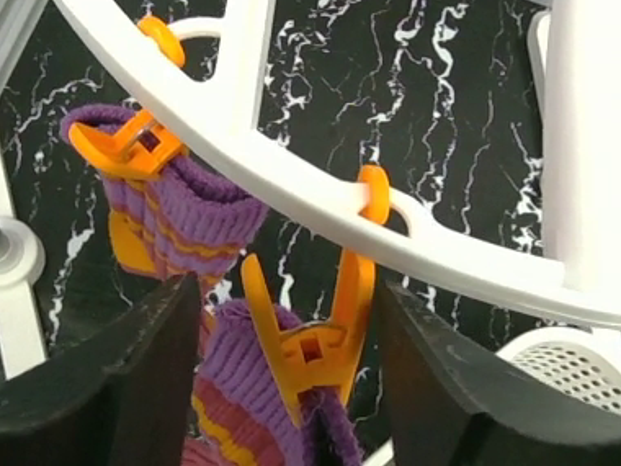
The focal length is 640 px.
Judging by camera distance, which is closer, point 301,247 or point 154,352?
point 154,352

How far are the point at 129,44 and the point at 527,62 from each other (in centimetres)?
61.6

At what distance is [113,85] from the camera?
1.863 ft

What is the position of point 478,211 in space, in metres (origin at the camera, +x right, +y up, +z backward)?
(0.158, 0.020, -0.603)

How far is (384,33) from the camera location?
2.101 ft

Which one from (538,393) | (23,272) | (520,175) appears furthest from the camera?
(520,175)

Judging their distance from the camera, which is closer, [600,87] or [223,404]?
[600,87]

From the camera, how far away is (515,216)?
61.0 centimetres

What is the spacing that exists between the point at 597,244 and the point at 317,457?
87mm

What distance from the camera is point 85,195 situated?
0.536m

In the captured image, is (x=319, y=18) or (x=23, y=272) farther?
(x=319, y=18)

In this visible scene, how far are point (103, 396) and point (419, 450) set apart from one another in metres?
0.052

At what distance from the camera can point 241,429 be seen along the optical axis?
0.188 metres

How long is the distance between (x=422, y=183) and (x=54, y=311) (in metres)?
0.341

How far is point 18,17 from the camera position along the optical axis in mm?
573

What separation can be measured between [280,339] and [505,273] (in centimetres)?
5.9

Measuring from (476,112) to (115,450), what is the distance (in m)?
0.608

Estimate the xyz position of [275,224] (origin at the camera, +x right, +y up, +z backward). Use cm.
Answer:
(-3.1, 0.7, -56.1)

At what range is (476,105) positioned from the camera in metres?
0.638

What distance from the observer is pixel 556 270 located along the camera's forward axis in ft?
0.401

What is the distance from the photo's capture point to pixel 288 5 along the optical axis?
628mm

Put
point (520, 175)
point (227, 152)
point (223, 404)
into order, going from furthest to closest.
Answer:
point (520, 175), point (223, 404), point (227, 152)

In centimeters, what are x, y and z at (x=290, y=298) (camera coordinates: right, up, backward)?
(-1.8, -5.5, -54.5)
